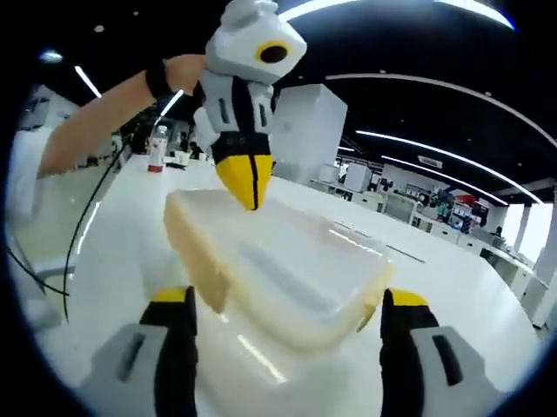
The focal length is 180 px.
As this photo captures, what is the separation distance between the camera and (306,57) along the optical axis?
2257 mm

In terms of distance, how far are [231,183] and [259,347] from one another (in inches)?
5.10

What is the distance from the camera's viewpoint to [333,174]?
2909mm

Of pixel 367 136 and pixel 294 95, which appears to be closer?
pixel 294 95

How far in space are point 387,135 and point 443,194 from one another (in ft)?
8.227

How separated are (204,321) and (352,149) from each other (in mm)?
5779

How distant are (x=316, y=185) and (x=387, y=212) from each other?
1352mm

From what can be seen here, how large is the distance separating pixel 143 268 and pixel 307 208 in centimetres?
52.3

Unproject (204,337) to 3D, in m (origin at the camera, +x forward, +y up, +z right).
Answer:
(0.100, -0.093, -0.062)

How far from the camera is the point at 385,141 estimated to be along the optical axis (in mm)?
4712

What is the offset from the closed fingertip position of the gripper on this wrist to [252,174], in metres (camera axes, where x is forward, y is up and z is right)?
(0.022, 0.086, -0.041)

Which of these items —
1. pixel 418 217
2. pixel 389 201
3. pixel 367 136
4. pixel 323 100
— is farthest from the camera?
pixel 367 136

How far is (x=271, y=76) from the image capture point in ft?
0.450

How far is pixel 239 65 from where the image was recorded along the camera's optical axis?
0.109 m

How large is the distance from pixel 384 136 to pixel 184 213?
18.023 ft

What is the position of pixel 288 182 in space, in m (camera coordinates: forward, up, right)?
(1.307, 0.203, 0.004)

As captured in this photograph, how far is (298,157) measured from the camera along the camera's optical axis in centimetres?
323.0

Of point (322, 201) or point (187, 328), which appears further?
point (322, 201)

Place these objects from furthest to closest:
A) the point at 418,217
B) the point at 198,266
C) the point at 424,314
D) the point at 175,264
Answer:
the point at 418,217 > the point at 175,264 > the point at 198,266 > the point at 424,314

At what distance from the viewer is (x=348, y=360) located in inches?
4.14

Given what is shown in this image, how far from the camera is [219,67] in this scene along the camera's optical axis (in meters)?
0.106

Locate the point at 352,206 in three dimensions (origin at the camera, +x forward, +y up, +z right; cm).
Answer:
(96.9, 2.6, 35.9)

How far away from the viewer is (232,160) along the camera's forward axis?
5.18 inches

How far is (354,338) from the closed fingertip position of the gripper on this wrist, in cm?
8.0

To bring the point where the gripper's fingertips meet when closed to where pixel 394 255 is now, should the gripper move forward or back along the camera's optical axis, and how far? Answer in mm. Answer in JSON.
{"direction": "forward", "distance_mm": 233}

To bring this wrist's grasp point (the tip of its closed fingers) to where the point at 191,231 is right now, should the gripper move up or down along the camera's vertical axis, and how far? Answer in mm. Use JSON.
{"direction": "up", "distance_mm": 43}

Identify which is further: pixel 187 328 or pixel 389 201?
pixel 389 201
